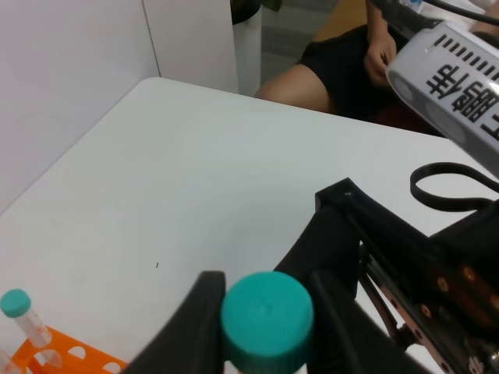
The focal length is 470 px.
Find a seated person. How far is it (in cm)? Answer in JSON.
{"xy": [343, 54], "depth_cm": 98.3}
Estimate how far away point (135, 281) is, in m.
0.505
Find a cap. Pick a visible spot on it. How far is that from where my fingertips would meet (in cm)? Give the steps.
Where the fingertips would meet: at (267, 304), depth ≈ 12.4 cm
Cap: at (267, 312), depth ≈ 9.9 cm
Forward = object depth - fingertip depth = 9.9 - 12.4 = -2.5 cm
Right of the fingertips ≈ -0.1 cm
Down from the fingertips ≈ -0.4 cm
Total distance = √(forward² + right² + down²) = √((-2.5)² + (-0.1)² + (-0.4)²) = 2.5 cm
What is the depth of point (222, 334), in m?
0.099
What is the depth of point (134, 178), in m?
0.617
